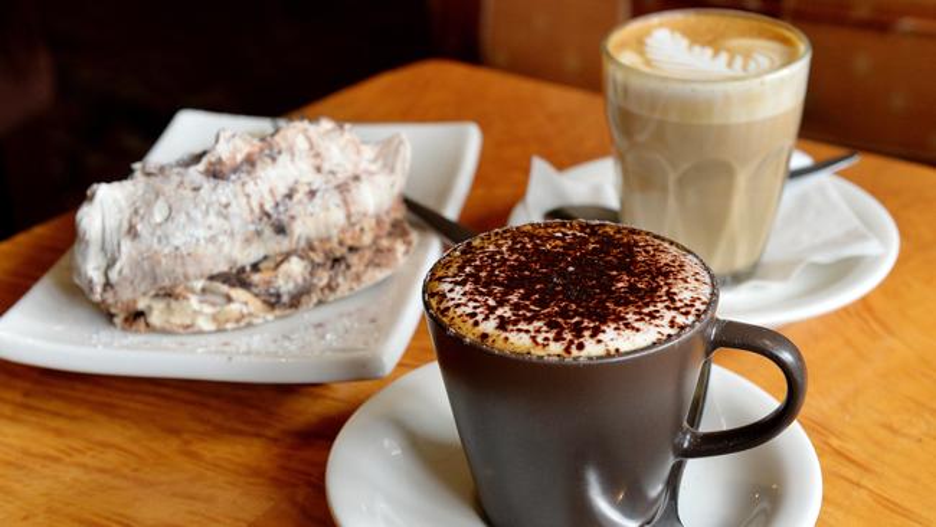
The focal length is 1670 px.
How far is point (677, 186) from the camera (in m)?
0.64
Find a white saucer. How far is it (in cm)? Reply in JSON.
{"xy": [802, 284], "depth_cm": 62.9}
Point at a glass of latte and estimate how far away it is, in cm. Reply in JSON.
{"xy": [704, 127], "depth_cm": 61.4}
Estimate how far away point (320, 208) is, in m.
0.61
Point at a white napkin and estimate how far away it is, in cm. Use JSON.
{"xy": [789, 235], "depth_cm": 66.6}
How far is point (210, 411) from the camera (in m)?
0.58
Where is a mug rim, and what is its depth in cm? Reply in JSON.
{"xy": [588, 359], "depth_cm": 45.8}
